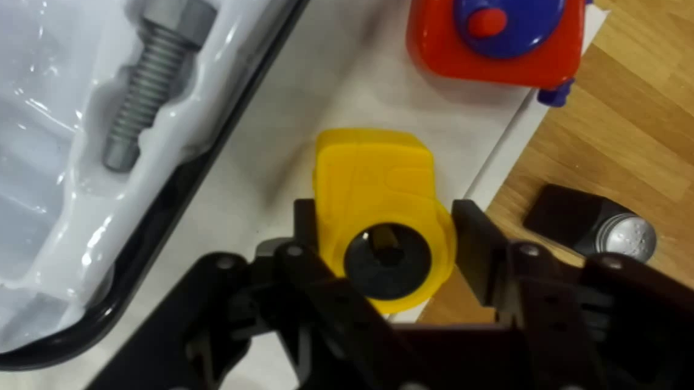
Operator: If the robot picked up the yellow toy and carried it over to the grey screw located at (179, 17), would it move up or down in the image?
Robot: up
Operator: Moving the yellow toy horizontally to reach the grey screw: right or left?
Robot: left
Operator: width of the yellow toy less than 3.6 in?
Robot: yes
